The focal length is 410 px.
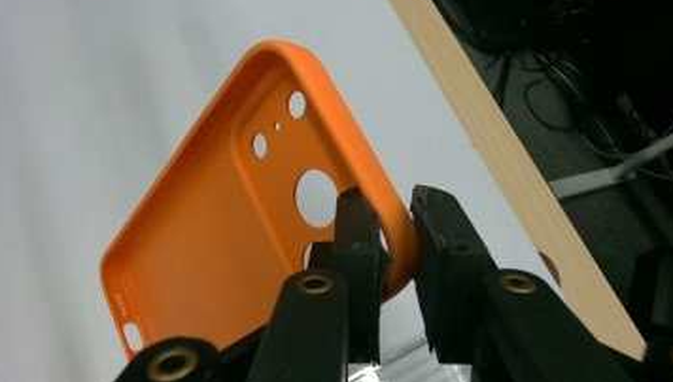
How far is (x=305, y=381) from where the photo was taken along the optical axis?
0.048m

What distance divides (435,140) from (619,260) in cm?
130.3

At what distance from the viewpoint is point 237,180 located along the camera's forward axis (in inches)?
4.39

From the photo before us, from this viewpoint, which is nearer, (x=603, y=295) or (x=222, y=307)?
(x=222, y=307)

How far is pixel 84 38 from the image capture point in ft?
1.121

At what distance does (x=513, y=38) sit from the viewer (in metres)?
1.590

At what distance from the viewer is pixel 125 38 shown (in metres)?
0.355

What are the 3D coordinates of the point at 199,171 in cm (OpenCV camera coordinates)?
(-4.0, -0.6, 12.4)

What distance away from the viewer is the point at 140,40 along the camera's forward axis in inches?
14.10

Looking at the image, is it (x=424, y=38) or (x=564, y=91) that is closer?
(x=424, y=38)

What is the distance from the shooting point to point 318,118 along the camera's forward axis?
9.2 cm

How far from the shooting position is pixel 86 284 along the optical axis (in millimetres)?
261

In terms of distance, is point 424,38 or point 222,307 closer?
point 222,307

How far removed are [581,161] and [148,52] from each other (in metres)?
1.609

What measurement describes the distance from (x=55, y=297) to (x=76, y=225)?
0.154 feet

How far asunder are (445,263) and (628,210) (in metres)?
1.782

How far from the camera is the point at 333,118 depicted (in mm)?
85

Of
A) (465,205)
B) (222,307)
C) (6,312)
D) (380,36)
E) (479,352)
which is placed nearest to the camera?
(479,352)

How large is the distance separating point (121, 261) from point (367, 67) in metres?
0.327

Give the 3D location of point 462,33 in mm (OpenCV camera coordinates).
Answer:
(511, -642, 1645)

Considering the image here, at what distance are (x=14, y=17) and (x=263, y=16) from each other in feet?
0.660

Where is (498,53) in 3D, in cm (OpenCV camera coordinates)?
(66.2, -56.1, 164.9)

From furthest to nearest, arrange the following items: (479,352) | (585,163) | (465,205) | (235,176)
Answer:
(585,163), (465,205), (235,176), (479,352)
